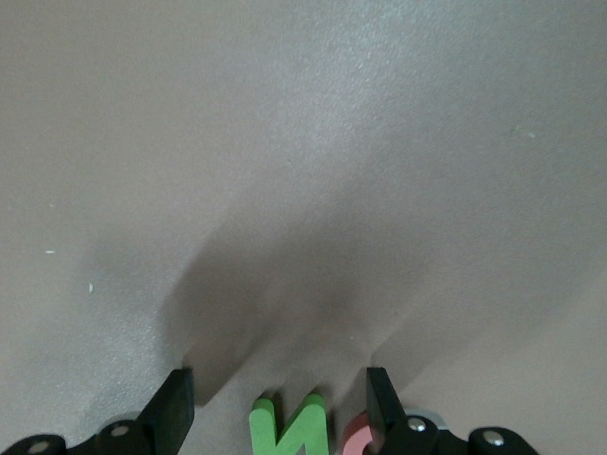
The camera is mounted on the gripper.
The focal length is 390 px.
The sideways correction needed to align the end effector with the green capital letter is 0.011m right.
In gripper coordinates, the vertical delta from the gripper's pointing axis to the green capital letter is 0.012m down.
